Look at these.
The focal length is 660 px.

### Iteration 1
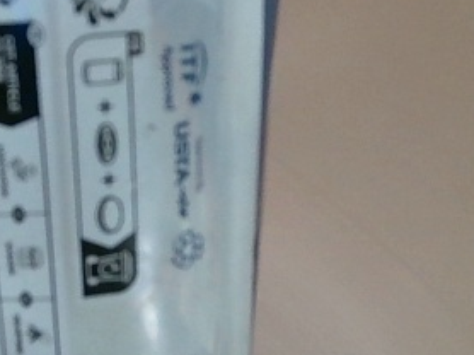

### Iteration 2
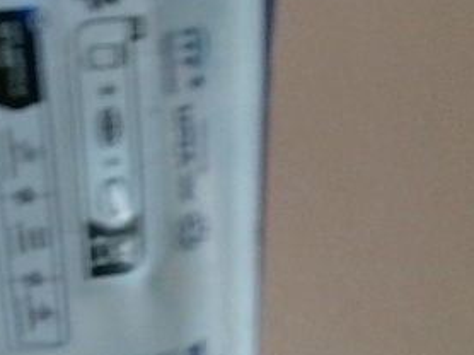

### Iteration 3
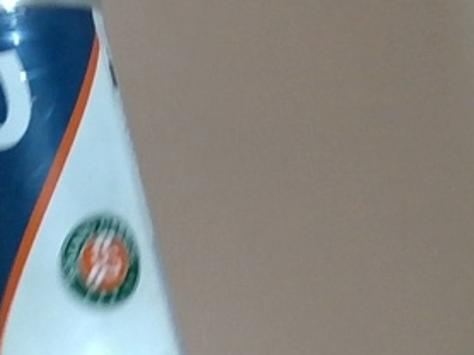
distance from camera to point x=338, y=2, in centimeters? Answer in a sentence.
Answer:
The distance between the lens and point x=338, y=2 is 32.0 cm.
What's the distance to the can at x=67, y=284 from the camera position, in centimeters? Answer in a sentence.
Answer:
The distance from the camera to the can at x=67, y=284 is 19.0 cm.
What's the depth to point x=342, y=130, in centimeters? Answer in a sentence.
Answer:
The depth of point x=342, y=130 is 32.2 cm.
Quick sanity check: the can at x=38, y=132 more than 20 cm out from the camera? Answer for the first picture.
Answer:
No.
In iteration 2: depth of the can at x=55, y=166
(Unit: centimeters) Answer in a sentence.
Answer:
Looking through the camera, the can at x=55, y=166 is about 7.5 cm away.
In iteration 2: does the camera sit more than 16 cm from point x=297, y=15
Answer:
Yes.
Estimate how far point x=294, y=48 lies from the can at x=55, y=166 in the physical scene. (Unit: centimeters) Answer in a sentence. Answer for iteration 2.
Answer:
Going straight from the can at x=55, y=166 to point x=294, y=48 covers 14.9 cm.
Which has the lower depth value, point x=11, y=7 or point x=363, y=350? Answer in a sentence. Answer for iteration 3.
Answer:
Between point x=11, y=7 and point x=363, y=350, the one more in the foreground is point x=11, y=7.
